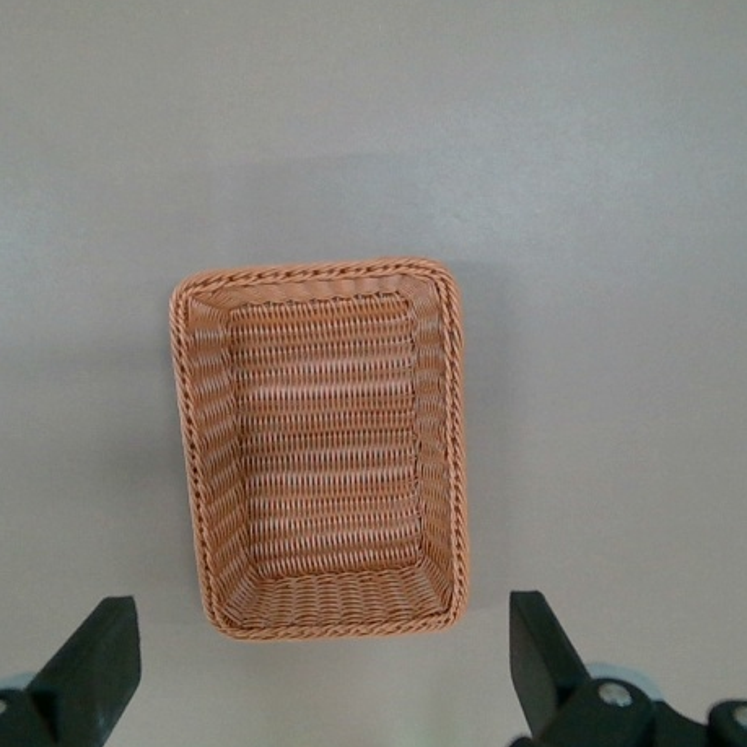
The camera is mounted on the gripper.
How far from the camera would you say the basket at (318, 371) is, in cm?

59.1 centimeters

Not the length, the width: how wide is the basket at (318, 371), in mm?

240 millimeters

